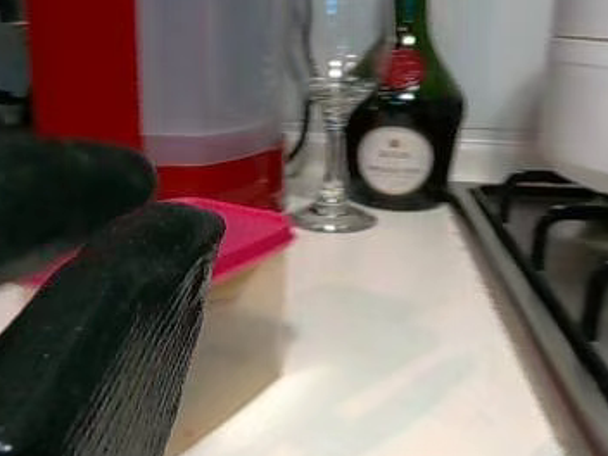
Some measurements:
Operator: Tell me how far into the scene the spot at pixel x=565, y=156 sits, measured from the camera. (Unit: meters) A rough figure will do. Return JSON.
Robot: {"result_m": 0.44}
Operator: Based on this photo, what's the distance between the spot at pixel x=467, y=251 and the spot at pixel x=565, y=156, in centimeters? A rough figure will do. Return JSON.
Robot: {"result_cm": 9}
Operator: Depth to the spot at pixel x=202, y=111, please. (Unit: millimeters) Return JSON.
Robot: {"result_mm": 428}
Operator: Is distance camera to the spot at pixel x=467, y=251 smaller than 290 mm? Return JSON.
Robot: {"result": false}
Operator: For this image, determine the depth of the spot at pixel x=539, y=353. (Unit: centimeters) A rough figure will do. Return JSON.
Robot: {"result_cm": 29}
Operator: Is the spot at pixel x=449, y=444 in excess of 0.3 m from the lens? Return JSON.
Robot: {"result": false}
